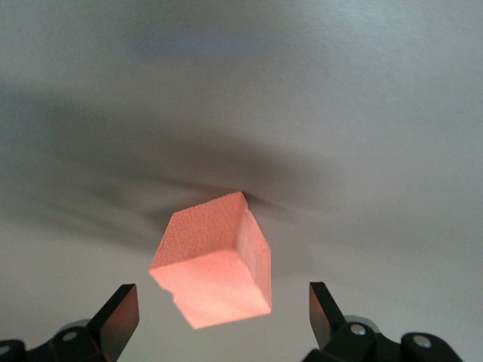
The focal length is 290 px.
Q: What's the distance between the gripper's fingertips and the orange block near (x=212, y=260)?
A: 18 mm.
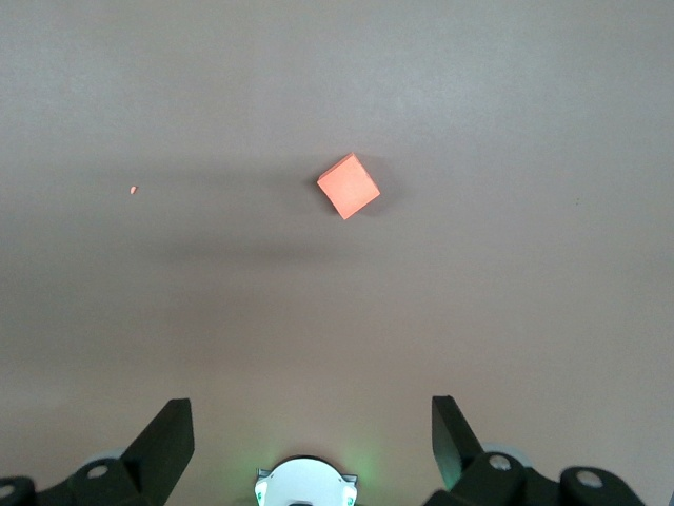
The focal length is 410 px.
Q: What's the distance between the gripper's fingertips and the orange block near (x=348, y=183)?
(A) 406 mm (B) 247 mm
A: A
